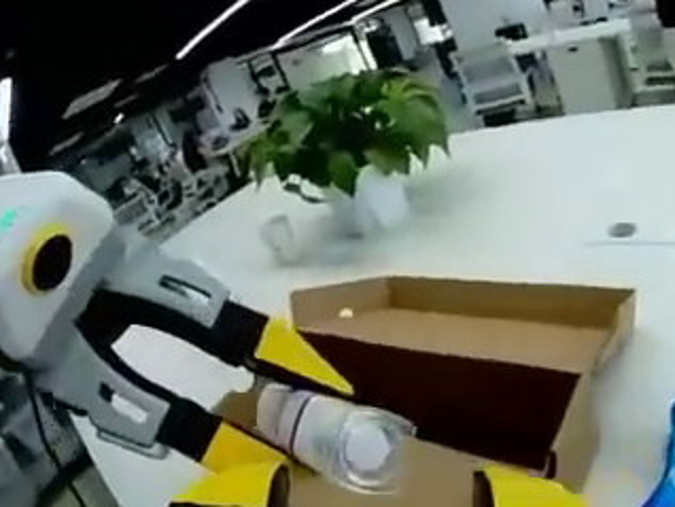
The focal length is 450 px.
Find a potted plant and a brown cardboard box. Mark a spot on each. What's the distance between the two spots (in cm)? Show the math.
Potted plant: at (342, 138), depth ≈ 71.5 cm
Brown cardboard box: at (482, 361), depth ≈ 30.0 cm
Offset across the image ≈ 29.6 cm
Depth offset = 71.5 − 30.0 = 41.5 cm
Distance = √(offset across the image² + depth offset²) = √(29.6² + 41.5²) = 51.0 cm
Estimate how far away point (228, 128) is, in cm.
580.2
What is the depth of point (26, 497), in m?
1.026
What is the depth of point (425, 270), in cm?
63.7
